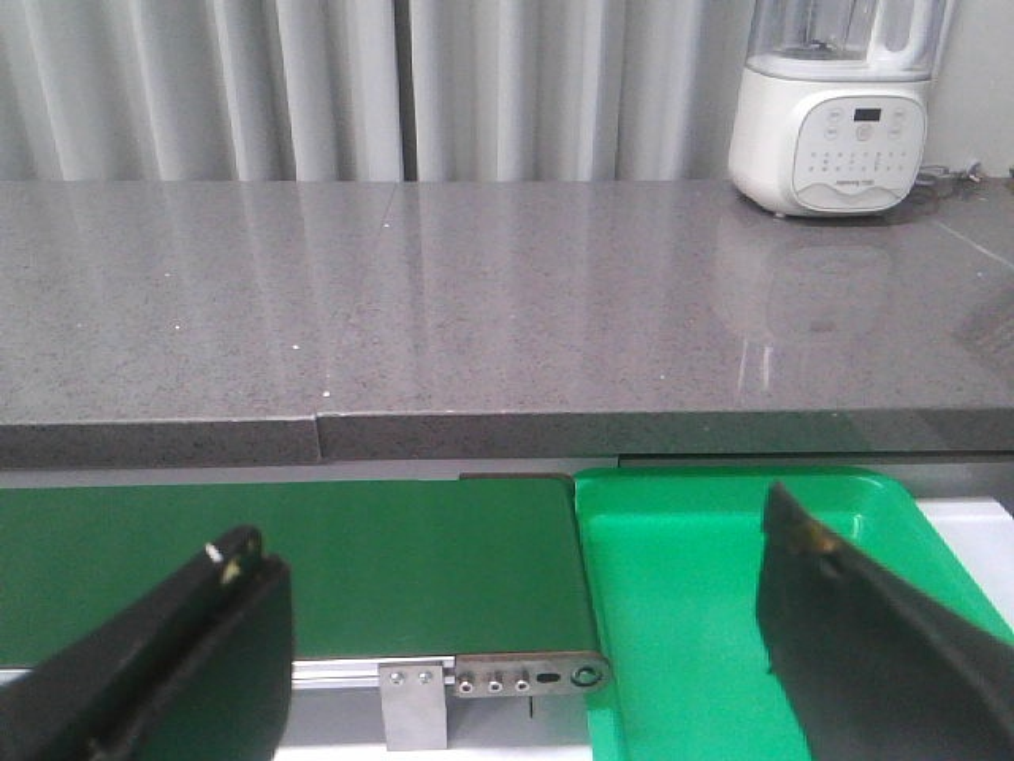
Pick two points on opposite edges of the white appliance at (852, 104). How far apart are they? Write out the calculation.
Real size ≈ 21.2 cm
Endpoints: (742, 87), (926, 117)
Size in the image = √((926 - 742)² + (117 - 87)²) = 186 px
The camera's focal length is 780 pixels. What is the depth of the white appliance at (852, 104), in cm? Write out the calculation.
Depth = focal length · real size / size in the image = 780 · 21.2 / 186 = 88.9 cm
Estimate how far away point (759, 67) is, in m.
0.953
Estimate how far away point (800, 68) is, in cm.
90.6
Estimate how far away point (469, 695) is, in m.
0.413
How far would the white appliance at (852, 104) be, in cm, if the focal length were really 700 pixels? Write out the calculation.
Depth = focal length · real size / size in the image = 700 · 21.2 / 186 = 79.8 cm
